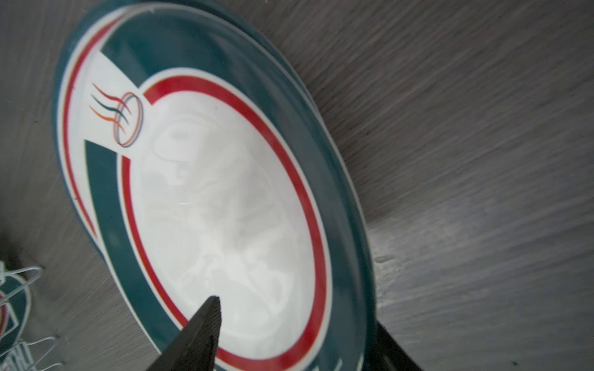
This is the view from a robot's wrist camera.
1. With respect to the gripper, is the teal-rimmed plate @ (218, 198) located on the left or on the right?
Easy: left.
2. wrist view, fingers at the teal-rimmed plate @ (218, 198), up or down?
Up from the camera's view.
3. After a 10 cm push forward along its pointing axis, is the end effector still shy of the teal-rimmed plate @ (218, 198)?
no
